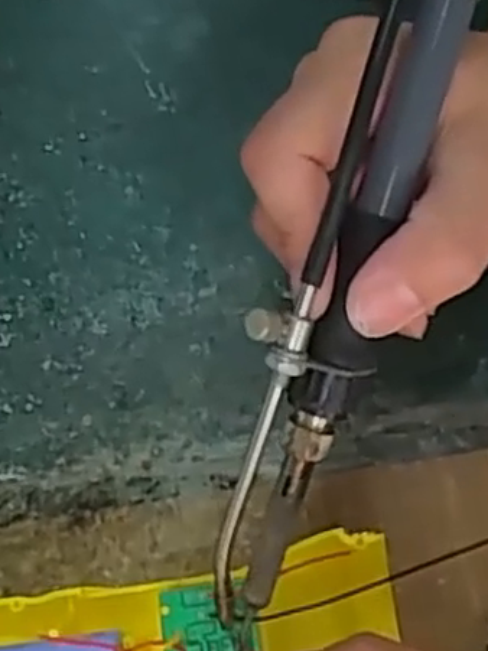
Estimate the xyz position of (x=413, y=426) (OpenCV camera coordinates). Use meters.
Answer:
(0.054, 0.031, 0.311)

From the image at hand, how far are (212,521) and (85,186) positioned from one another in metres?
0.122

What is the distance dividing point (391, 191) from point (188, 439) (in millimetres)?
117

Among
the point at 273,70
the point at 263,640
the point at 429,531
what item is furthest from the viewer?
the point at 273,70

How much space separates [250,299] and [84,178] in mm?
73

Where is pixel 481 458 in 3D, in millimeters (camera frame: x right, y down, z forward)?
(73, 40, 303)

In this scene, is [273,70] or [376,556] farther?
[273,70]

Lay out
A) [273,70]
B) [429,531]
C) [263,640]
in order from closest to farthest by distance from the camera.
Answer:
[263,640] < [429,531] < [273,70]

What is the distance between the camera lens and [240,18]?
13.70 inches

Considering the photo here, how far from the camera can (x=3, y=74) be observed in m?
0.338

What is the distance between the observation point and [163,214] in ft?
1.085

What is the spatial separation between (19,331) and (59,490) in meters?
0.054

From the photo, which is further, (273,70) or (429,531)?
(273,70)

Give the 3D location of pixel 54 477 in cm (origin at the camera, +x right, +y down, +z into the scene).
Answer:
(-6.0, 4.7, 30.6)

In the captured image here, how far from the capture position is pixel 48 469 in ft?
1.007

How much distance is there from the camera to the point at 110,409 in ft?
1.027

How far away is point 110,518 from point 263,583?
0.203 ft

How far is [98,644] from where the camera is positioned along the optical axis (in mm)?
264

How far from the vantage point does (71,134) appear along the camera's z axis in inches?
13.19

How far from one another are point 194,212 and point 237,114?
4.1 centimetres

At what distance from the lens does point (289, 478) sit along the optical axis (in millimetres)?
251

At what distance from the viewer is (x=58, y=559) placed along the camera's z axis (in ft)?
0.966
